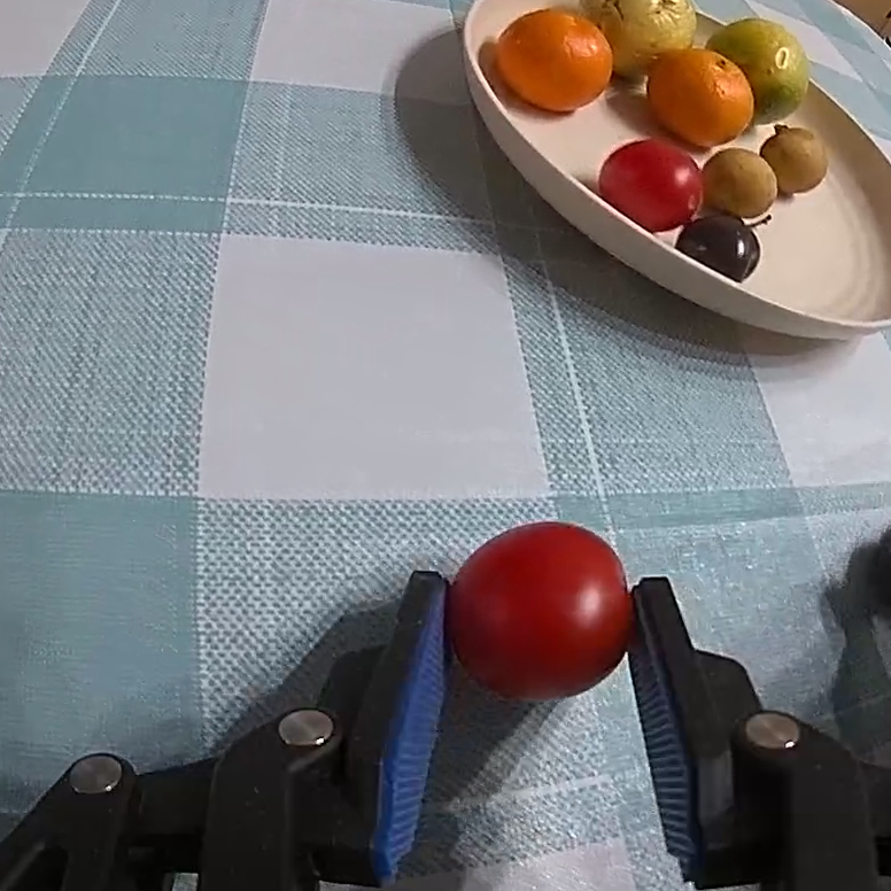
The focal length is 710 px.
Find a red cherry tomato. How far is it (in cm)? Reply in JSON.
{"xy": [542, 612], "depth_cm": 11.1}
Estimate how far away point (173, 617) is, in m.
0.116
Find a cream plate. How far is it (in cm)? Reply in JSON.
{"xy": [847, 254], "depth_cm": 26.2}
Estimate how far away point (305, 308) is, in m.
0.163
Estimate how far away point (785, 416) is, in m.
0.203
